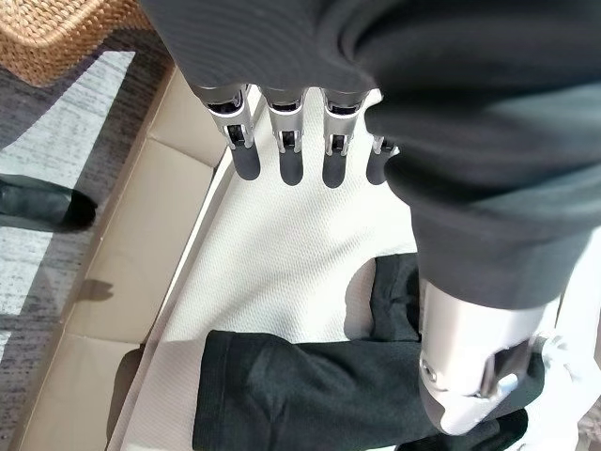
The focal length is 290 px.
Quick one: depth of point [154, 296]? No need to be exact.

~0.32 m

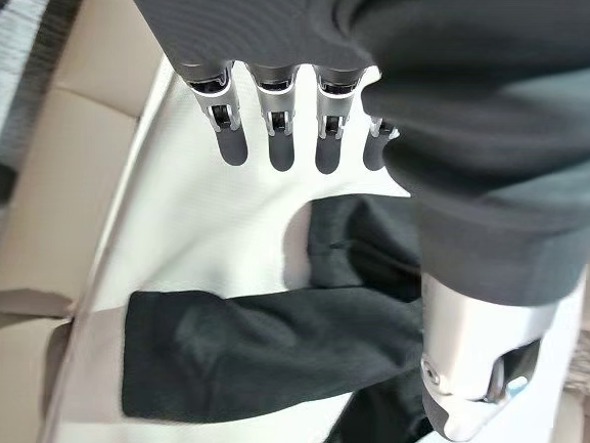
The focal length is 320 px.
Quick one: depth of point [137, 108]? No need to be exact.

~0.34 m

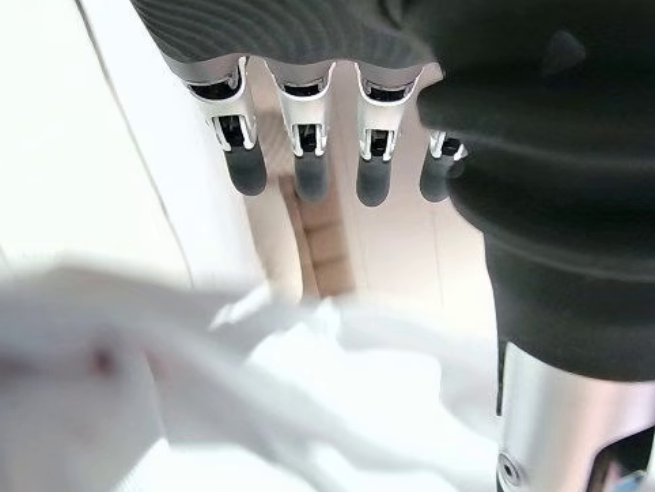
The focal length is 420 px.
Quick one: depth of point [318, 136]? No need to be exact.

~0.18 m

